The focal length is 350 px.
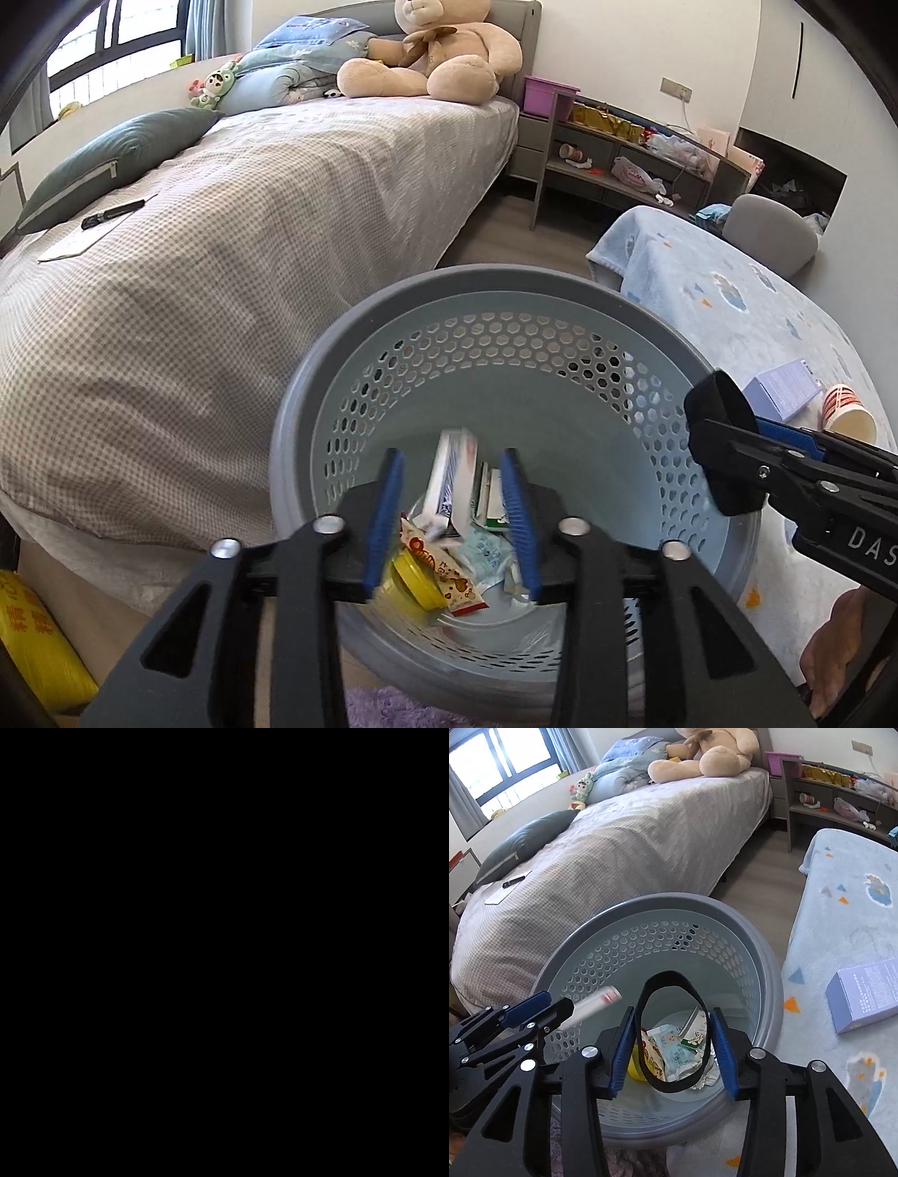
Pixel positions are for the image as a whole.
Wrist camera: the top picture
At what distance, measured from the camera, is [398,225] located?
0.551 metres

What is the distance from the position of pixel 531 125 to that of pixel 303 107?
96.6 centimetres

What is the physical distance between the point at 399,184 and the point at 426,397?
0.421 metres

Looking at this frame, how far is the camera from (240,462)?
33.0cm

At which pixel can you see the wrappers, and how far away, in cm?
(450, 566), 30.0 cm

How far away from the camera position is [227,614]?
0.149 ft

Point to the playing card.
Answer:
[451,477]

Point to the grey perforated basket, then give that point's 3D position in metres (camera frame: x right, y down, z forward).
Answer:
(505, 291), at (0.040, -0.065, 0.241)

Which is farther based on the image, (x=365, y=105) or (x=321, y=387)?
(x=365, y=105)

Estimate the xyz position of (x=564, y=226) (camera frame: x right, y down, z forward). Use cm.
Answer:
(49.0, -66.9, 132.5)

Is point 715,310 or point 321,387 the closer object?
point 321,387

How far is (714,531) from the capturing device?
140 millimetres

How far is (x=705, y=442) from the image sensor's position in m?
0.107

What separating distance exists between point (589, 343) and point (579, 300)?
3.6 centimetres

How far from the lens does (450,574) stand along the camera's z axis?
29.3cm

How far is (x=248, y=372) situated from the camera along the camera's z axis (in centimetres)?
31.2

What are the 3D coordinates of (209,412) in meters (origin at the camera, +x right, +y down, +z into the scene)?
(-0.233, 0.029, 0.274)

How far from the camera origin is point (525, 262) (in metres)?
1.111

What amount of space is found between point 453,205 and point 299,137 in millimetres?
521

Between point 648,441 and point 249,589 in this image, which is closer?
point 249,589
